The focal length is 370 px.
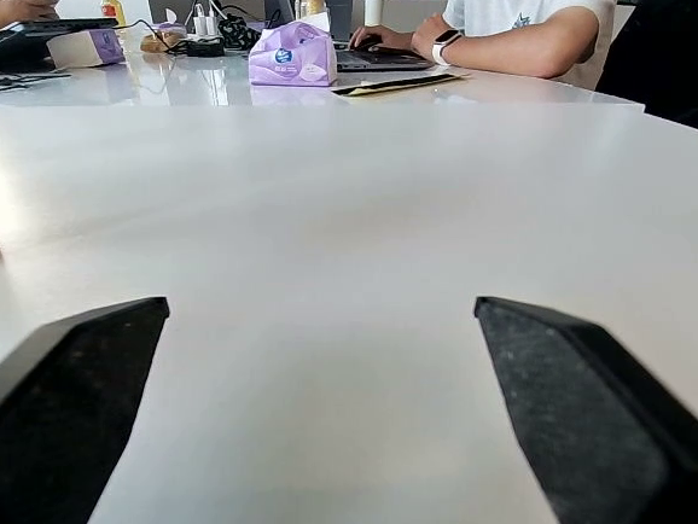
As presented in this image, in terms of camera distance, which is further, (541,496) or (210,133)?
(210,133)

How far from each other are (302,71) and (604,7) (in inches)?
19.62

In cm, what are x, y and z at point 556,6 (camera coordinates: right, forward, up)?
(33.5, 63.2, 41.3)

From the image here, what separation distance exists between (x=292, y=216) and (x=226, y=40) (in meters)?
1.03

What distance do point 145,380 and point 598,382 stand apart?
3.72 inches

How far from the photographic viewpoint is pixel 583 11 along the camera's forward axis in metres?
0.61

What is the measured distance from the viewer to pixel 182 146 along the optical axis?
27.7 cm

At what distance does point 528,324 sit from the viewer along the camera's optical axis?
3.04 inches

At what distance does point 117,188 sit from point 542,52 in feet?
2.18

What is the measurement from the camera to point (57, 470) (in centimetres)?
5.5

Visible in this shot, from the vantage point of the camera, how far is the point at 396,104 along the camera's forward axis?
41.9cm

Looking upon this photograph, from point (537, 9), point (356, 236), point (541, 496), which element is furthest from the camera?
point (537, 9)

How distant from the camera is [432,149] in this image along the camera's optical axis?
28.0 cm

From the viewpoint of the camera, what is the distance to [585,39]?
2.012 feet

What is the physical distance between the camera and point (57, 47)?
66.9 cm

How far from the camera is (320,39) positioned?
1.684 ft

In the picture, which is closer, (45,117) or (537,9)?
(45,117)

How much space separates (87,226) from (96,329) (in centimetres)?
13.7

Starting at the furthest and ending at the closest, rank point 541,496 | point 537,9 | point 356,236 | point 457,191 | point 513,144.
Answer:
1. point 537,9
2. point 513,144
3. point 457,191
4. point 356,236
5. point 541,496

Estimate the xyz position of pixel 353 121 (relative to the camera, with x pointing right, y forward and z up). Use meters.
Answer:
(0.003, 0.348, 0.129)

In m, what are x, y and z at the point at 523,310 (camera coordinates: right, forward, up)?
(0.038, 0.080, -0.011)

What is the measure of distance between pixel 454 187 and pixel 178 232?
6.10 inches

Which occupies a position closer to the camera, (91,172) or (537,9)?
(91,172)
